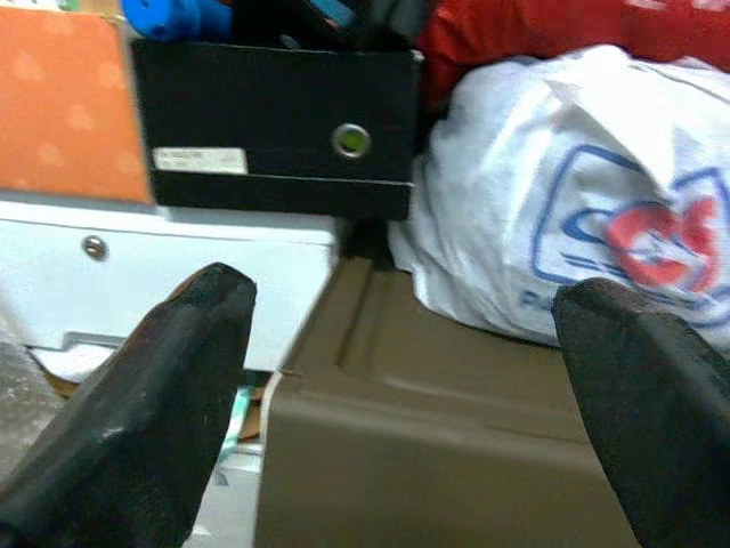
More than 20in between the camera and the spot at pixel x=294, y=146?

no

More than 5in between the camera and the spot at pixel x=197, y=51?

yes

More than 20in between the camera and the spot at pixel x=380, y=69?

no

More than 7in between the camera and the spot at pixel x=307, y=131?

yes

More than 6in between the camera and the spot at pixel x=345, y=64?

yes

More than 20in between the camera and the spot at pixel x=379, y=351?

no

